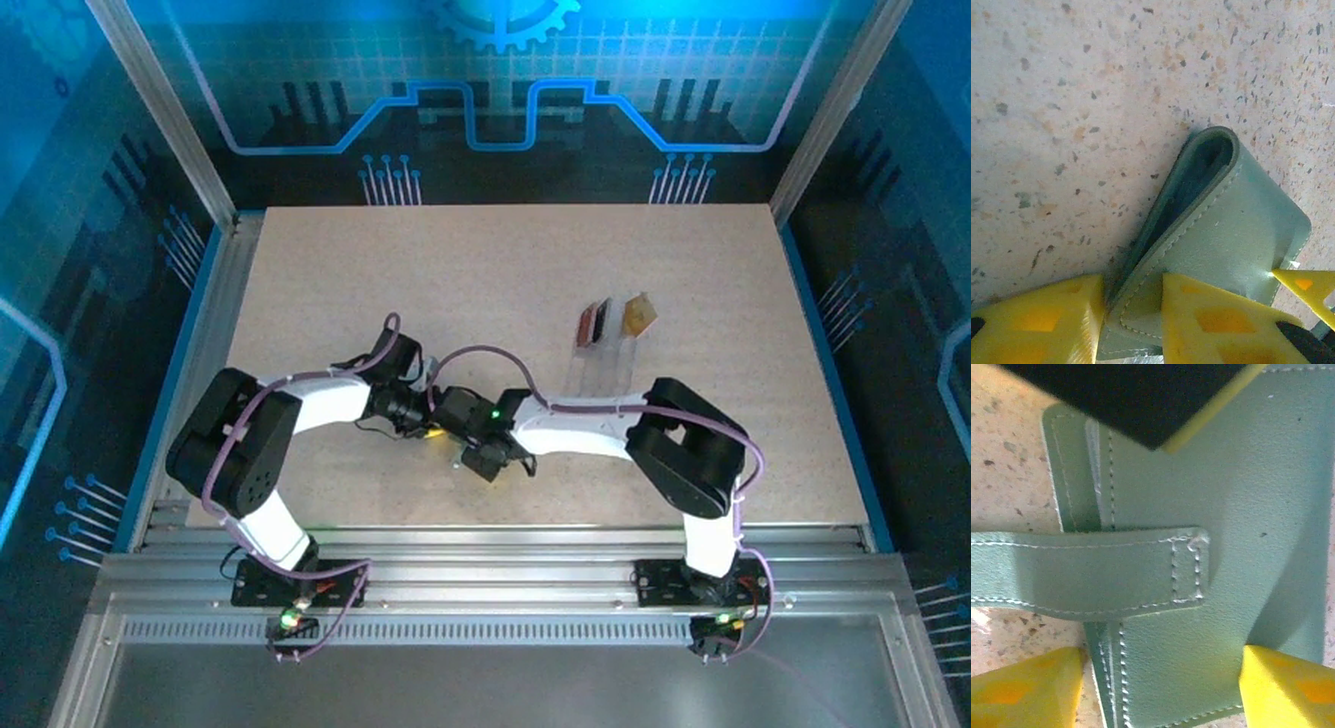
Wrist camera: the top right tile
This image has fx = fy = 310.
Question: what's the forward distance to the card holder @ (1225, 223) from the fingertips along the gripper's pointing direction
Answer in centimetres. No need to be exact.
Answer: The card holder @ (1225, 223) is 1 centimetre ahead.

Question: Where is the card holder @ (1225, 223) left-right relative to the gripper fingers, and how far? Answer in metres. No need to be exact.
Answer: 0.03 metres to the right, more or less.

